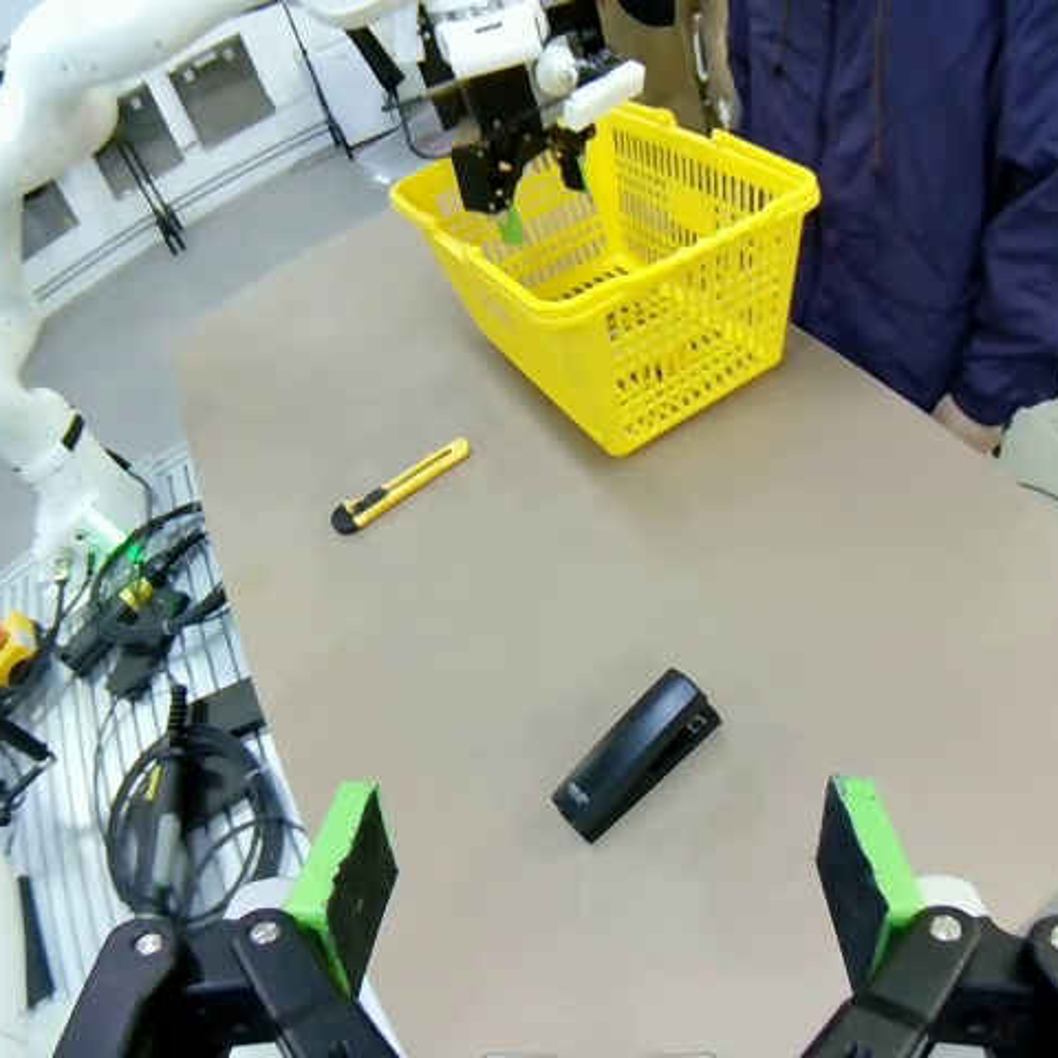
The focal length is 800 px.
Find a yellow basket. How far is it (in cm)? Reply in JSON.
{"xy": [640, 303], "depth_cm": 55.5}
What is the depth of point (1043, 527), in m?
0.546
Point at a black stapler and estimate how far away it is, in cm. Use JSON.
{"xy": [668, 721], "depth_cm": 47.4}
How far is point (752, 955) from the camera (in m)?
0.419
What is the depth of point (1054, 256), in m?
0.612
